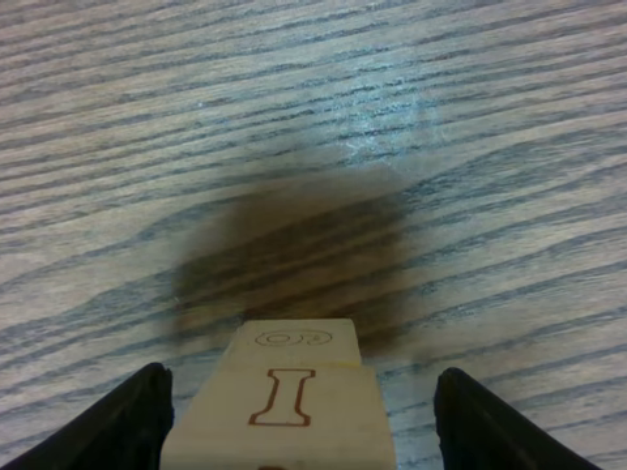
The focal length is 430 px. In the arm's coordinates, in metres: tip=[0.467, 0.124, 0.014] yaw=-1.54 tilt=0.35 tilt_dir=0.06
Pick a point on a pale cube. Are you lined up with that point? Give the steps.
Pale cube: pixel (285, 411)
Spot straight below the gripper: (314, 357)
Offset right in the picture ≈ -0.004 m
Offset up in the picture ≈ 0.010 m (measured in the arm's xy plane; from this camera angle, the point appears below the landing spot)
Picture right, in the arm's axes = (cos(yaw), sin(yaw)) = (cos(-1.54), sin(-1.54)) = (0.031, -1.000)
Picture up, in the arm's axes = (-sin(yaw), cos(yaw)) = (1.000, 0.031)
Move = offset right · picture right + offset up · picture up = -0.004 · (0.031, -1.000) + 0.010 · (1.000, 0.031) = (0.010, 0.004) m
Goal = tip + move = (0.467, 0.124) + (0.010, 0.004) = (0.477, 0.128) m
Distance to move = √(0.010² + 0.004²) = 0.011 m
Lined up (within 0.02 m)? 0.011 < 0.02, so yes
